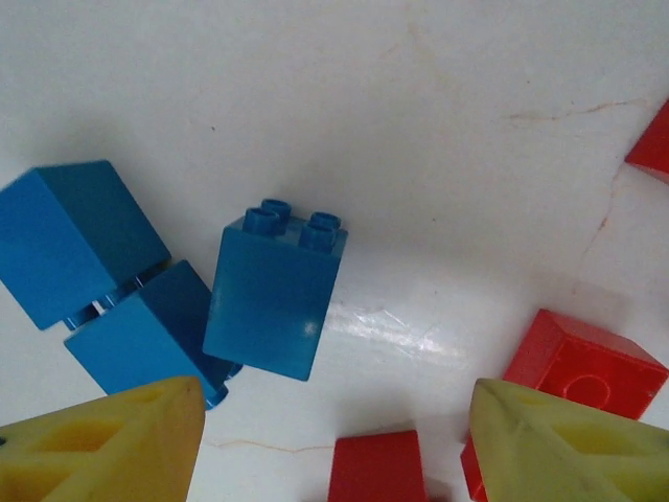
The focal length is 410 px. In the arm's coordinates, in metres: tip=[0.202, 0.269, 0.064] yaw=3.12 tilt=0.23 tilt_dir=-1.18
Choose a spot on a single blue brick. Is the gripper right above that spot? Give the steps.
Single blue brick: at (275, 299)
Going straight down, the gripper lands at: (351, 311)
Offset right in the image ≈ -0.018 m
Offset up in the image ≈ 0.015 m
Image right, in the arm's axes = (cos(yaw), sin(yaw)) = (cos(3.12), sin(3.12)) = (-1.000, 0.022)
Image up, in the arm's axes = (-sin(yaw), cos(yaw)) = (-0.022, -1.000)
Move = offset right × image right + offset up × image up = -0.018 × (-1.000, 0.022) + 0.015 × (-0.022, -1.000) = (0.018, -0.015) m
New position = tip + move = (0.202, 0.269) + (0.018, -0.015) = (0.220, 0.254) m
Distance to move = √(0.018² + (-0.015)²) = 0.023 m
Lined up (within 0.02 m)? 0.023 ≥ 0.02, so no
